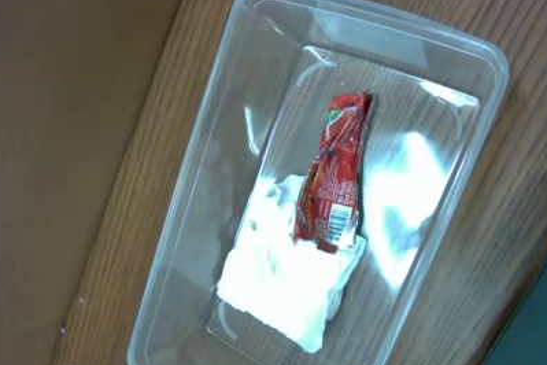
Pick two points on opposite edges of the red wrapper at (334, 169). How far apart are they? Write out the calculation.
True size ≈ 12.9 cm
Endpoints: (322, 249), (346, 94)
Size in pixels = √((346 - 322)² + (249 - 94)²) = 157 px
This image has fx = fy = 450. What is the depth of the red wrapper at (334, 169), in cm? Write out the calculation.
Distance from the camera = focal length · true size / size in pixels = 450 · 12.9 / 157 = 37.0 cm
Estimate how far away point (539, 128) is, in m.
0.326
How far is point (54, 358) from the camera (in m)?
0.546
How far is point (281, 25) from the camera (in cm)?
34.3
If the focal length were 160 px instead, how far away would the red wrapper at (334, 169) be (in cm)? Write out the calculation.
Distance from the camera = focal length · true size / size in pixels = 160 · 12.9 / 157 = 13.1 cm
